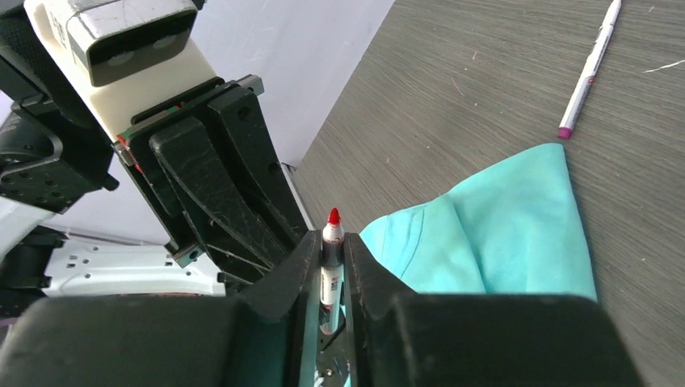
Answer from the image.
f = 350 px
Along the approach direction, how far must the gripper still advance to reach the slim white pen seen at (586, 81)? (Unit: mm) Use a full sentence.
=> The slim white pen seen at (586, 81) lies ahead of the gripper tips, along the gripper axis, by 181 mm.
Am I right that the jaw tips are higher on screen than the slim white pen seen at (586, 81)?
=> No.
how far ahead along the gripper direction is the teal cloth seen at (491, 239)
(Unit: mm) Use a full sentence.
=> The teal cloth seen at (491, 239) lies ahead of the gripper tips, along the gripper axis, by 91 mm.
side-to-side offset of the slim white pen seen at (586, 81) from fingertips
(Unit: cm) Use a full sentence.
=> The lateral shift required before the jaws line up with the slim white pen seen at (586, 81) is 21.3 cm right.
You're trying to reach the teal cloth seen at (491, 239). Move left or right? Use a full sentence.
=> The teal cloth seen at (491, 239) is positioned to the gripper's right.
